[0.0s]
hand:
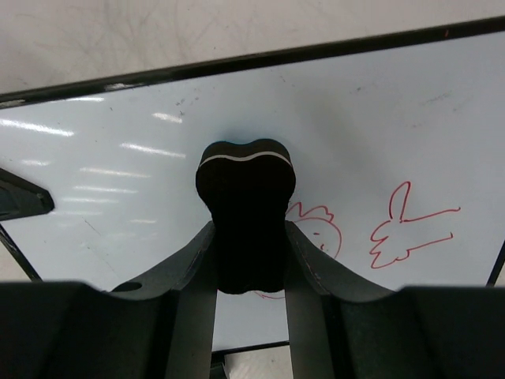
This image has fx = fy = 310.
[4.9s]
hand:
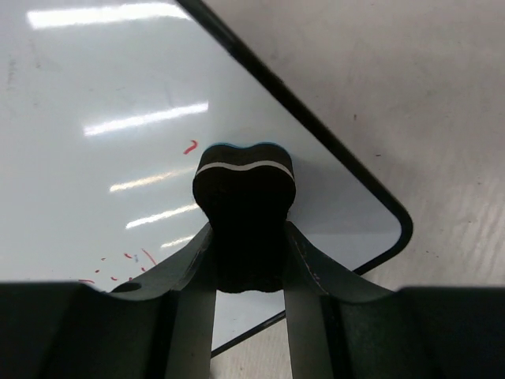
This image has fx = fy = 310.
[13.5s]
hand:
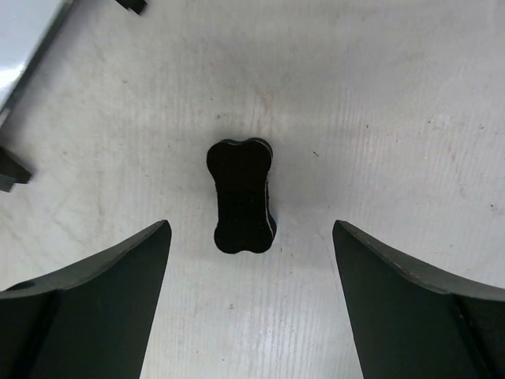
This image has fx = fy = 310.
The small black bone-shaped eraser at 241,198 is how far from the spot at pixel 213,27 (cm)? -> Roughly 10.4 centimeters.
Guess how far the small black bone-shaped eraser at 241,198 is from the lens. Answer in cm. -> Roughly 18.8 centimeters.
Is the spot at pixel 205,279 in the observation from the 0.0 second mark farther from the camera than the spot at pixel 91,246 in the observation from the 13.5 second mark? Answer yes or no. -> No.
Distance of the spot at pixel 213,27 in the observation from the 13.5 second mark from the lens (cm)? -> Roughly 18.5 centimeters.
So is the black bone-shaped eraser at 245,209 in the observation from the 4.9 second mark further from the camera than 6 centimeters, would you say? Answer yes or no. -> Yes.
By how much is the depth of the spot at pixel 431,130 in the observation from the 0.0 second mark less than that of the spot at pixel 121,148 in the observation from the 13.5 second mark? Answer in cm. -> 5.1 centimeters.
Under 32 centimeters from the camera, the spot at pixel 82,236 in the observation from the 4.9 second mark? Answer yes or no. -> Yes.
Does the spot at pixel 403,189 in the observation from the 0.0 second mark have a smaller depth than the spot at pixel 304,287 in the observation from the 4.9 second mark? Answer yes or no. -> No.
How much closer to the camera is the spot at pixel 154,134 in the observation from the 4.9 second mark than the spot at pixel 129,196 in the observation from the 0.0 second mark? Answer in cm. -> 3.1 centimeters.
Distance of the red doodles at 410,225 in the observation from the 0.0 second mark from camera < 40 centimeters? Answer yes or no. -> Yes.
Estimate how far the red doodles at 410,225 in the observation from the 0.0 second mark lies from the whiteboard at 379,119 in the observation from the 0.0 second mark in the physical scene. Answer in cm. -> Roughly 7.9 centimeters.
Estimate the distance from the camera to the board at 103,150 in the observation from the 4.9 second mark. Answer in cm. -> Roughly 13.9 centimeters.
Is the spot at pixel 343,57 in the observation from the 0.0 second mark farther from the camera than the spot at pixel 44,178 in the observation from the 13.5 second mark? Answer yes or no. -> No.
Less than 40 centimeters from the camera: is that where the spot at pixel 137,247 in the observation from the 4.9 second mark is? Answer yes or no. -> Yes.
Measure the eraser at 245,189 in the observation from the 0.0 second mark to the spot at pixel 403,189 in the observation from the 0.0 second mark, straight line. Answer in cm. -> Roughly 10.4 centimeters.
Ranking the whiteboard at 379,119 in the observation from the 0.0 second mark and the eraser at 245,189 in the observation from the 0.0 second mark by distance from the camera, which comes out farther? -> The whiteboard.
